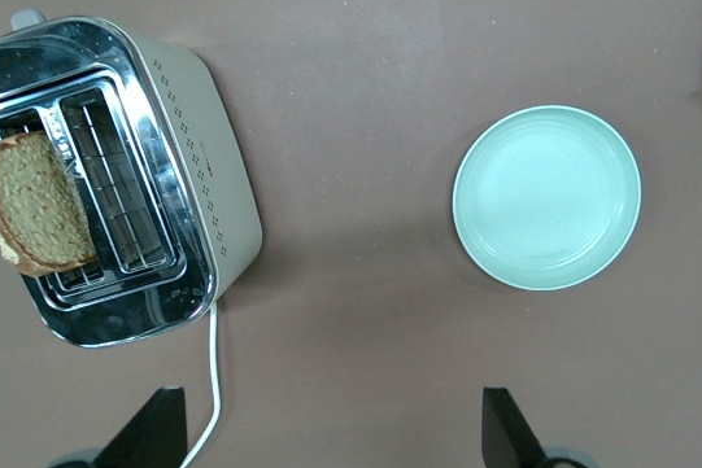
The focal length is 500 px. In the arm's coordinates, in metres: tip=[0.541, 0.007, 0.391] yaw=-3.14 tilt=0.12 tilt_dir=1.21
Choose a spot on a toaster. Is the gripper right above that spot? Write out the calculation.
Toaster: at (127, 108)
Going straight down, the gripper lands at: (373, 193)
Offset right in the picture ≈ -0.174 m
Offset up in the picture ≈ 0.095 m
Picture right, in the arm's axes = (cos(yaw), sin(yaw)) = (cos(-3.14), sin(-3.14)) = (-1.000, -0.002)
Picture up, in the arm's axes = (-sin(yaw), cos(yaw)) = (0.002, -1.000)
Move = offset right · picture right + offset up · picture up = -0.174 · (-1.000, -0.002) + 0.095 · (0.002, -1.000) = (0.174, -0.095) m
New position = tip + move = (0.541, 0.007) + (0.174, -0.095) = (0.715, -0.088) m
Distance to move = √(0.174² + (-0.095)²) = 0.198 m
Lined up (within 0.02 m)? 0.198 ≥ 0.02, so no
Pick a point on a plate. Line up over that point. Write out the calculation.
Plate: at (546, 192)
Going straight down, the gripper lands at: (373, 193)
Offset right in the picture ≈ 0.190 m
Offset up in the picture ≈ -0.001 m
Picture right, in the arm's axes = (cos(yaw), sin(yaw)) = (cos(-3.14), sin(-3.14)) = (-1.000, -0.002)
Picture up, in the arm's axes = (-sin(yaw), cos(yaw)) = (0.002, -1.000)
Move = offset right · picture right + offset up · picture up = 0.190 · (-1.000, -0.002) + (-0.001) · (0.002, -1.000) = (-0.190, 0.001) m
New position = tip + move = (0.541, 0.007) + (-0.190, 0.001) = (0.351, 0.008) m
Distance to move = √((-0.190)² + 0.001²) = 0.190 m
Lined up already (within 0.02 m)? 0.190 ≥ 0.02, so no
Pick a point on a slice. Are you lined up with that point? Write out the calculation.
Slice: at (27, 208)
Going straight down, the gripper lands at: (373, 193)
Offset right in the picture ≈ -0.242 m
Offset up in the picture ≈ 0.026 m (as if seen from straight overhead; perspective puts the point's pixel below the landing spot)
Picture right, in the arm's axes = (cos(yaw), sin(yaw)) = (cos(-3.14), sin(-3.14)) = (-1.000, -0.002)
Picture up, in the arm's axes = (-sin(yaw), cos(yaw)) = (0.002, -1.000)
Move = offset right · picture right + offset up · picture up = -0.242 · (-1.000, -0.002) + 0.026 · (0.002, -1.000) = (0.242, -0.026) m
New position = tip + move = (0.541, 0.007) + (0.242, -0.026) = (0.783, -0.019) m
Distance to move = √(0.242² + (-0.026)²) = 0.243 m
Lined up (within 0.02 m)? 0.243 ≥ 0.02, so no
